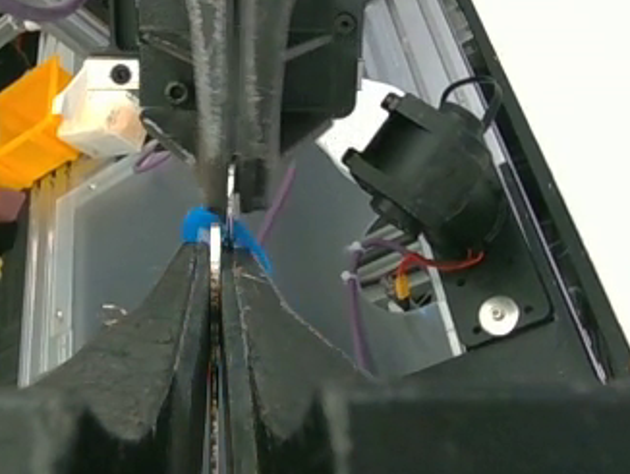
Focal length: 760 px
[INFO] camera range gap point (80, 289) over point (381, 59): 120 mm
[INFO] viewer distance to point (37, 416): 34 mm
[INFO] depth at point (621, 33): 616 mm
